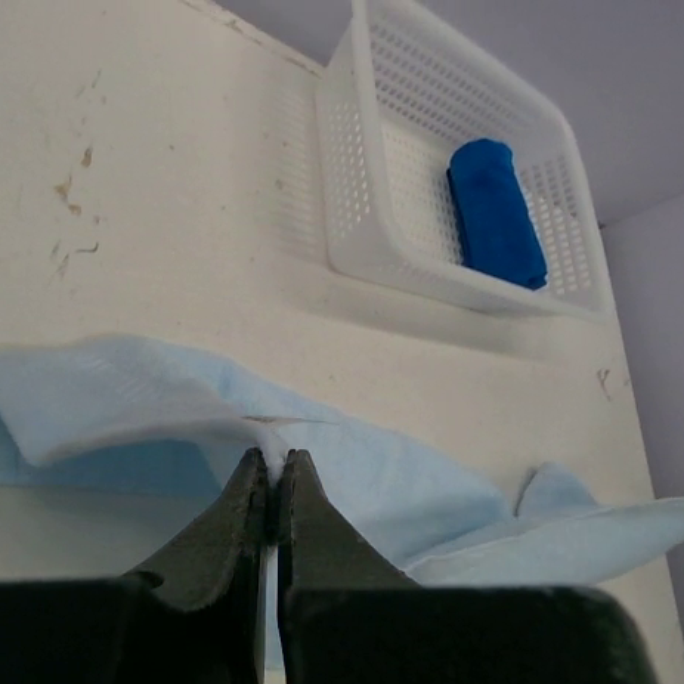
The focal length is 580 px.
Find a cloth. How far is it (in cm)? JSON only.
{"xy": [500, 243], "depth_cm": 58.7}
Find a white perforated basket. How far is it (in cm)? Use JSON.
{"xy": [408, 92], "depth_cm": 58.1}
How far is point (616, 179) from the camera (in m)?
0.81
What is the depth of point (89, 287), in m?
0.36
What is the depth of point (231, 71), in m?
0.49
